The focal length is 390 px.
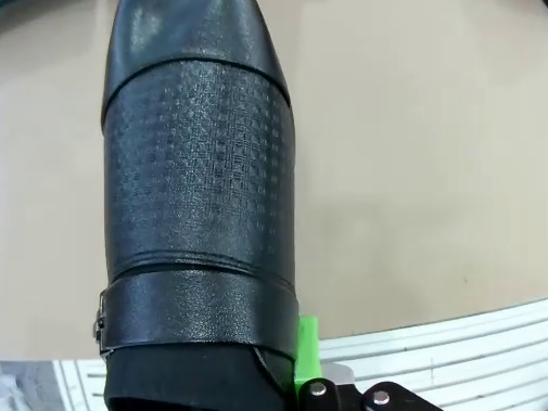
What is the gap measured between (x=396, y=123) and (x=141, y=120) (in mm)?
254

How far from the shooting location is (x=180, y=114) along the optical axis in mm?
118

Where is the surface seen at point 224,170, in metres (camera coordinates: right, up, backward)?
(-0.015, 0.010, -0.115)

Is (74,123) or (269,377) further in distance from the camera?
(74,123)

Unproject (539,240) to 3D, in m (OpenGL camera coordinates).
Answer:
(0.247, -0.028, -0.309)

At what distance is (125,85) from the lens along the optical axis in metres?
0.129

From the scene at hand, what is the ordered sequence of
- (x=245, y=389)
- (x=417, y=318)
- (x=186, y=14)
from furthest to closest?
(x=417, y=318) > (x=186, y=14) > (x=245, y=389)

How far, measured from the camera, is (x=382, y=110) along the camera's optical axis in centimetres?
32.5

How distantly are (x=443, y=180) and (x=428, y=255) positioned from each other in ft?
0.216

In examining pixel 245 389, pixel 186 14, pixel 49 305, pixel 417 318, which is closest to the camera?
pixel 245 389

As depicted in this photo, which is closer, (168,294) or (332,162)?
(168,294)

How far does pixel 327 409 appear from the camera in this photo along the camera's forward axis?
0.309 ft

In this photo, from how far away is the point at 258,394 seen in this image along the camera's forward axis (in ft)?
0.314

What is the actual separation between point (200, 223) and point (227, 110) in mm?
37

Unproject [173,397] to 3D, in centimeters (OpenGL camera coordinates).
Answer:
(-2.6, -4.8, -8.9)

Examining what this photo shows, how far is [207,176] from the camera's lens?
113mm

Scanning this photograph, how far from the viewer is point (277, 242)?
0.391 ft

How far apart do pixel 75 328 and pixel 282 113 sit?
322mm

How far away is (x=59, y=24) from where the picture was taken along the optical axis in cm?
35.3

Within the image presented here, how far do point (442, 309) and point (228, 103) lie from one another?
0.916ft

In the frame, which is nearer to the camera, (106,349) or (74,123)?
(106,349)

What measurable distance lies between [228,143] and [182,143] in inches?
0.54

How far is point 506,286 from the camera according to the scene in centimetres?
31.0
